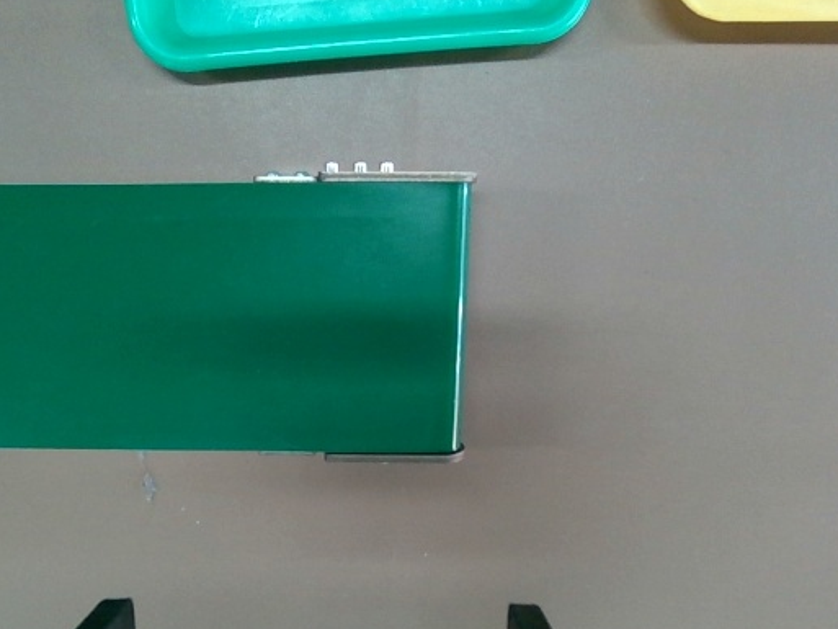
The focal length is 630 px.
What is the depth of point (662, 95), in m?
0.369
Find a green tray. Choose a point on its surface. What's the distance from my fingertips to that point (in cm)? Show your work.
Where the fingertips would meet: at (326, 620), depth ≈ 16.4 cm
Green tray: at (188, 31), depth ≈ 36.2 cm
Ahead = object depth − fingertip depth = 36.2 − 16.4 = 19.8 cm
Right of the fingertips ≈ -9.3 cm
Down from the fingertips ≈ -26.7 cm
Total distance = √(ahead² + right² + down²) = √(19.8² + (-9.3)² + (-26.7)²) = 34.5 cm
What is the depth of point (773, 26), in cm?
35.6
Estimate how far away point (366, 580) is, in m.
0.473
